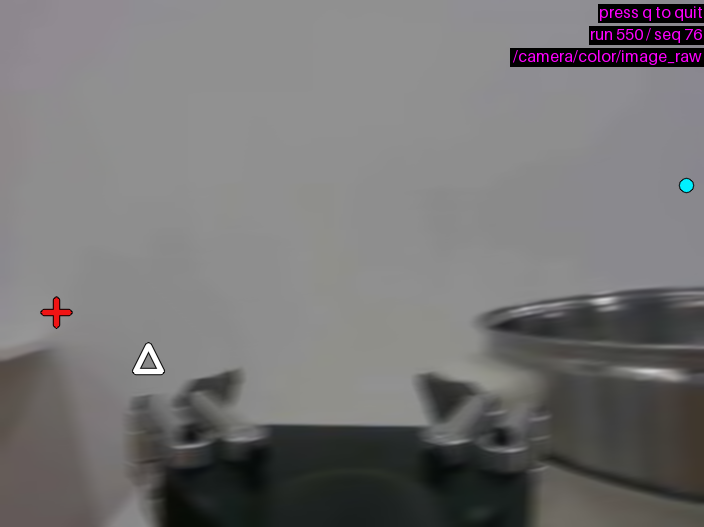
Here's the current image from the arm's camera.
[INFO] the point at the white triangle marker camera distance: 69.2 centimeters
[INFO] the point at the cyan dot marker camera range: 69.3 centimeters
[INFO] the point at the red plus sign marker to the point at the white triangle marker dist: 15.8 centimeters
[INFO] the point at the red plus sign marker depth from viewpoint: 68.3 centimeters
